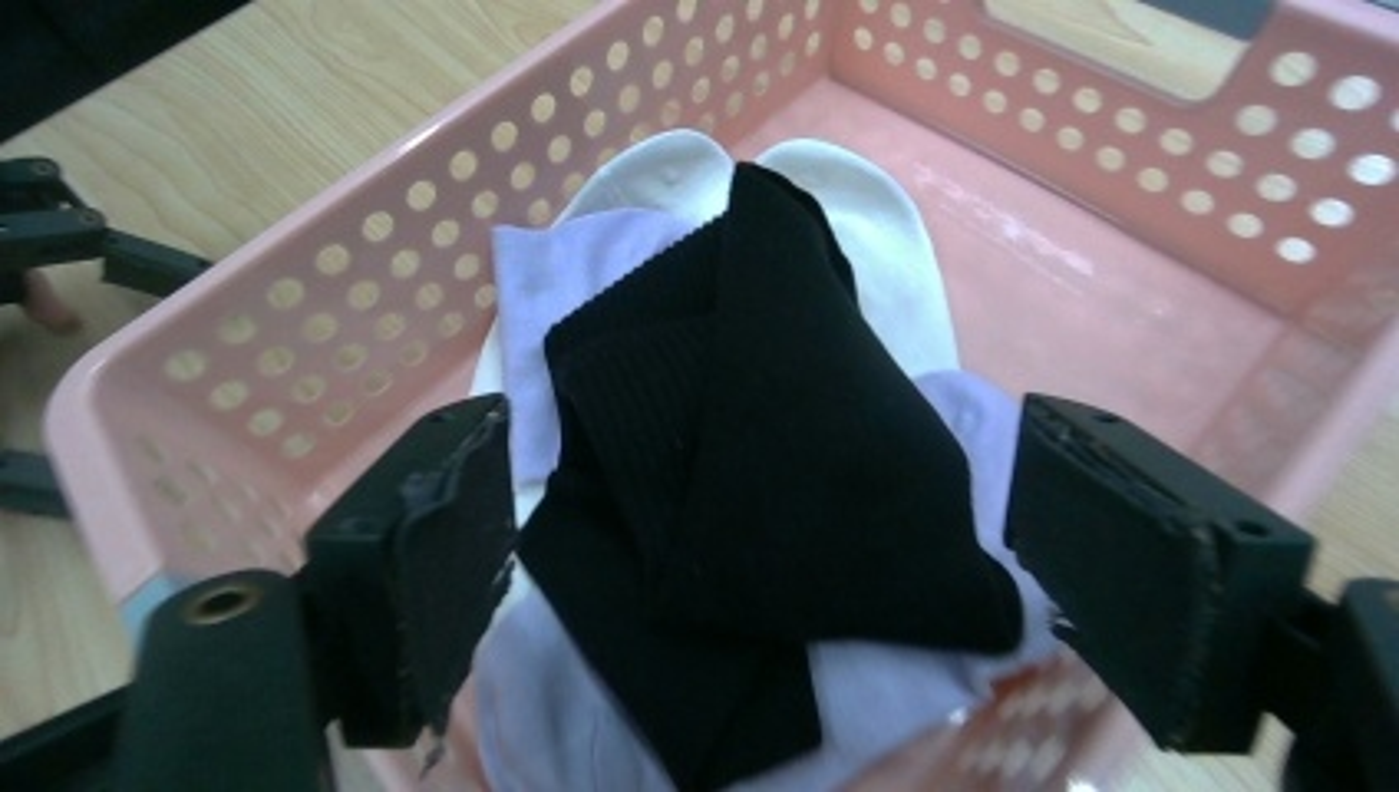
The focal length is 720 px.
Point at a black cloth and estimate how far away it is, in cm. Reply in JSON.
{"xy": [750, 529], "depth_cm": 16.8}
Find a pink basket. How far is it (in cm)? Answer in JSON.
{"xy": [1163, 229], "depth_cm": 23.8}
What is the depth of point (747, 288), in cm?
18.8
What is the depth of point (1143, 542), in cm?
7.2
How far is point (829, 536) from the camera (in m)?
0.169
